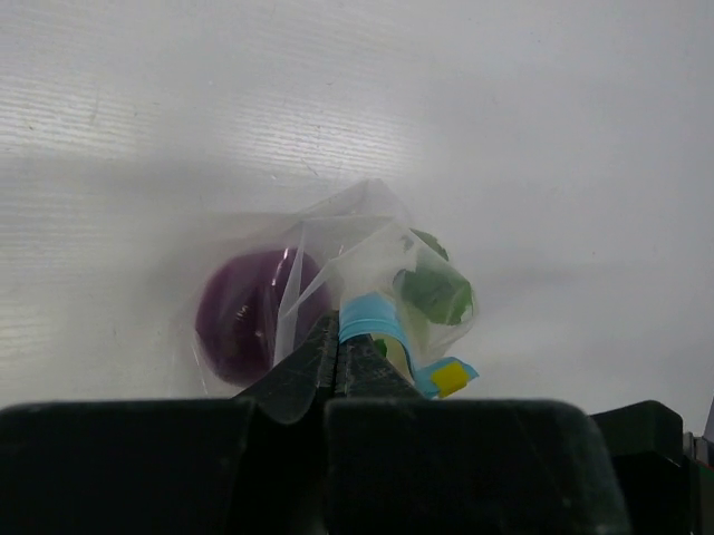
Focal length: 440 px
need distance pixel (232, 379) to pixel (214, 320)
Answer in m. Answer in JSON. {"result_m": 0.040}
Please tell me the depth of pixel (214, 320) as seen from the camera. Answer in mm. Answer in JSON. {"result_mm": 246}
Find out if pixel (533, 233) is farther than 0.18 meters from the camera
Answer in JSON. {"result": true}
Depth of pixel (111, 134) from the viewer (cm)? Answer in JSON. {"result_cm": 21.6}
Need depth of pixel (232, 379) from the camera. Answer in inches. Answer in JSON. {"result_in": 10.3}
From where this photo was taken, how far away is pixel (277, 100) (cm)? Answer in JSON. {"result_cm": 24.6}
